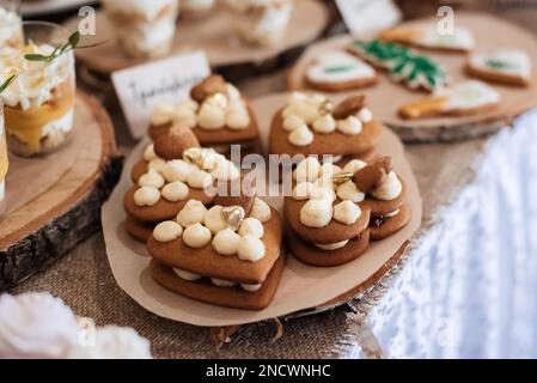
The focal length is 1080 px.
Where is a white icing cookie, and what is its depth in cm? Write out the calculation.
Pixel: (453, 101)
Edge pixels: (400, 113), (496, 92)
Apparent size = √((496 − 400)² + (113 − 92)²) = 98 px
Real size ≈ 8.3 cm
Depth = focal length × real size ÷ apparent size = 1080 × 8.3 ÷ 98 = 91.5 cm
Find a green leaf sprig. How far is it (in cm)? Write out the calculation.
Pixel: (62, 49)
Edge pixels: (28, 60), (105, 41)
Apparent size = √((105 − 28)² + (60 − 41)²) = 79 px
Real size ≈ 5.6 cm
Depth = focal length × real size ÷ apparent size = 1080 × 5.6 ÷ 79 = 76.6 cm
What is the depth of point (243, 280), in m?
0.678
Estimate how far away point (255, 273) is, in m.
0.675
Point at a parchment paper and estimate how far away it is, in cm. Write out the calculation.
Pixel: (293, 277)
Edge pixels: (114, 272), (417, 226)
Apparent size = √((417 − 114)² + (272 − 226)²) = 306 px
Real size ≈ 20.3 cm
Depth = focal length × real size ÷ apparent size = 1080 × 20.3 ÷ 306 = 71.6 cm
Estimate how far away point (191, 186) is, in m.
0.745
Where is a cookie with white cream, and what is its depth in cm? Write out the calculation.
Pixel: (220, 253)
Edge pixels: (148, 250), (284, 254)
Apparent size = √((284 − 148)² + (254 − 250)²) = 136 px
Real size ≈ 8.7 cm
Depth = focal length × real size ÷ apparent size = 1080 × 8.7 ÷ 136 = 69.1 cm
